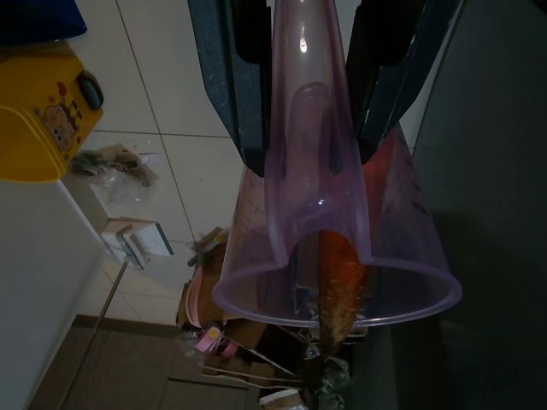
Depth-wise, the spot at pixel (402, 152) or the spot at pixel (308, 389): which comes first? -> the spot at pixel (402, 152)
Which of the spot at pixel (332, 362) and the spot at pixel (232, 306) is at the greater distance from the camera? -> the spot at pixel (332, 362)
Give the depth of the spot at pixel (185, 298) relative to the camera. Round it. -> ~1.12 metres
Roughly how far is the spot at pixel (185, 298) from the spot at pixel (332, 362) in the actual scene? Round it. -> ~0.60 metres
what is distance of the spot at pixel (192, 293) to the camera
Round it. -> ~1.11 metres
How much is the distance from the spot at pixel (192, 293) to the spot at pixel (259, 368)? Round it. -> ~0.31 metres
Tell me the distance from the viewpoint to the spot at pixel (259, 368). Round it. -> ~1.02 metres
